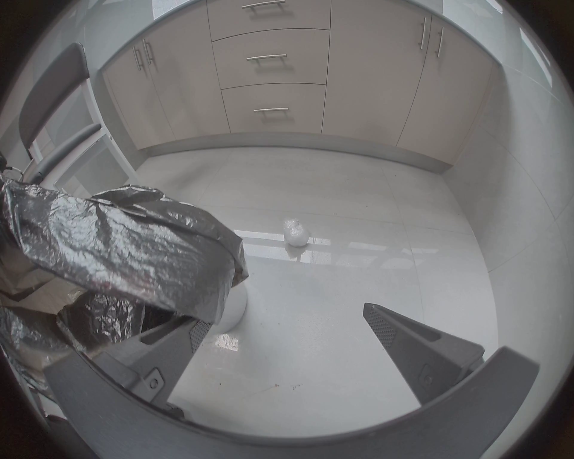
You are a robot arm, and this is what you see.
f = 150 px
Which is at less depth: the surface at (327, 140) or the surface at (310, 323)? The surface at (310, 323).
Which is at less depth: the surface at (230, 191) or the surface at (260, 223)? The surface at (260, 223).
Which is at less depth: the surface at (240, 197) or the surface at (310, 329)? The surface at (310, 329).
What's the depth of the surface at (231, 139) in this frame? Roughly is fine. About 77 cm.
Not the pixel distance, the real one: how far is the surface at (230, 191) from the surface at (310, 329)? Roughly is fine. About 55 cm.
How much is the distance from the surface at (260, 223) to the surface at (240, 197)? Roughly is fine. About 16 cm.
